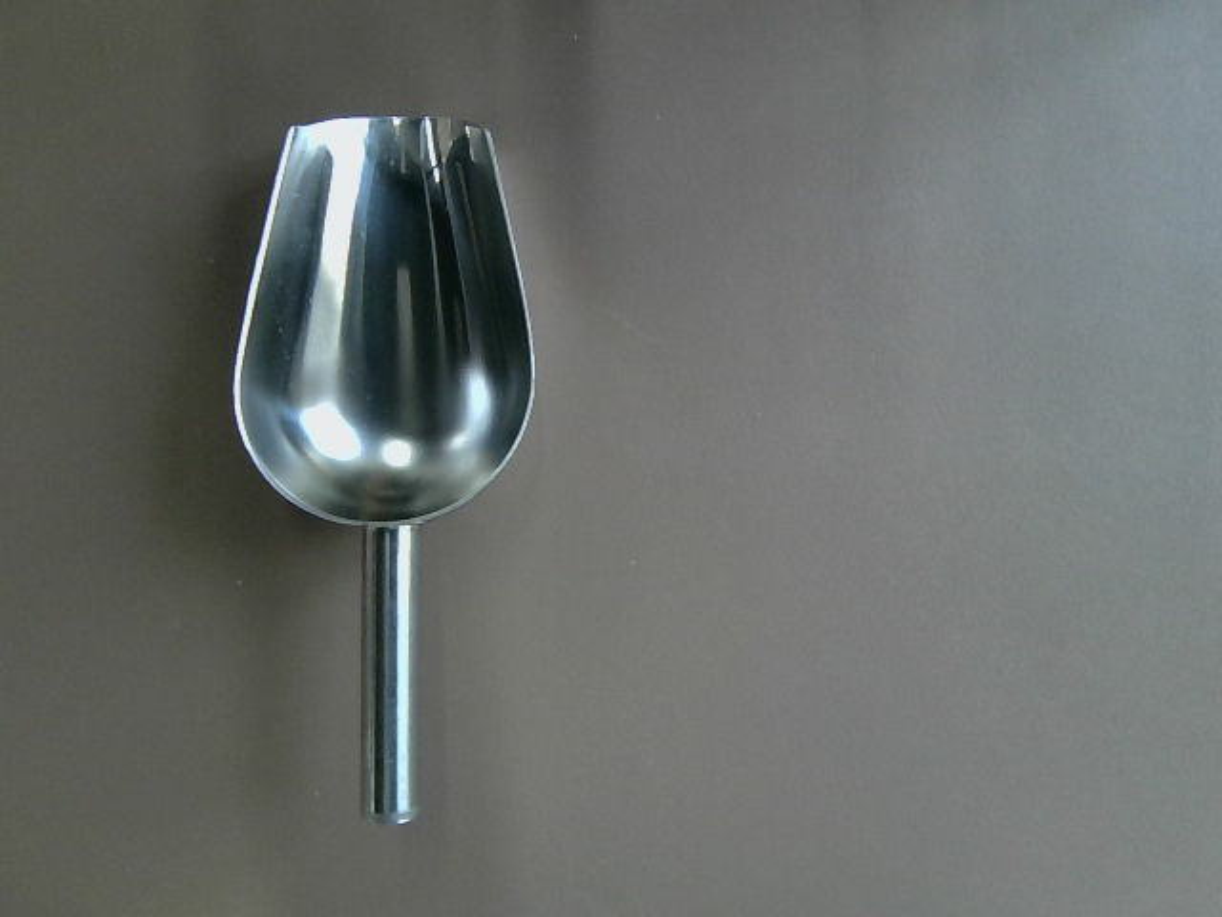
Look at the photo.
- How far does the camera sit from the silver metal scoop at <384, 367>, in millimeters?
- around 288 millimetres
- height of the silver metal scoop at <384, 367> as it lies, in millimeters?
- around 49 millimetres
